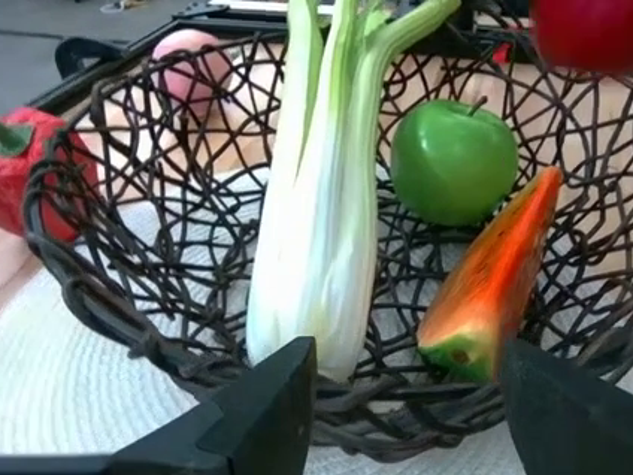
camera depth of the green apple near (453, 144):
0.283 m.
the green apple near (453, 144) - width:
0.077 m.
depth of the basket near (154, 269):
0.262 m.
